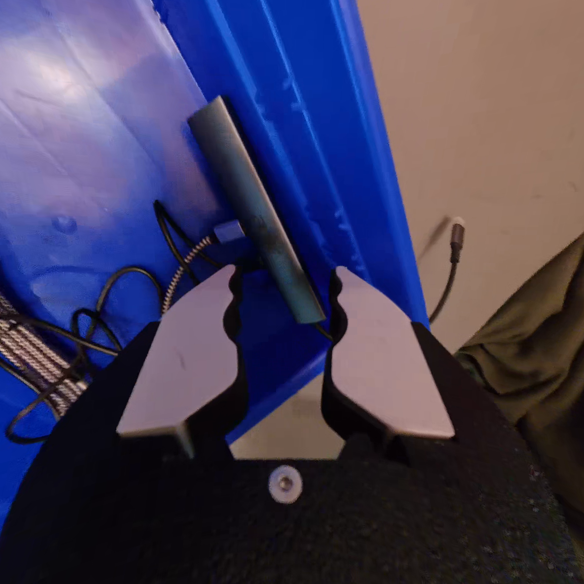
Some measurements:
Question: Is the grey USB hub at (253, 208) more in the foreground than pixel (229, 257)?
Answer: yes

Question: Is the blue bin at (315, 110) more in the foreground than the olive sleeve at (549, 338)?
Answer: yes

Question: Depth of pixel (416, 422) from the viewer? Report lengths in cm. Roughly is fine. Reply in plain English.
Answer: The camera is separated from pixel (416, 422) by 6 cm.

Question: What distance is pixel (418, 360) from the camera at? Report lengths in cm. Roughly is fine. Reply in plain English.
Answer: From where the picture was taken, pixel (418, 360) is about 8 cm away.

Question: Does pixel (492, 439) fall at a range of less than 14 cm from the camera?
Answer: yes

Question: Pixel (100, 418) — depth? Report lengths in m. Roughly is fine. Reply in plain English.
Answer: The distance between the lens and pixel (100, 418) is 0.06 m.

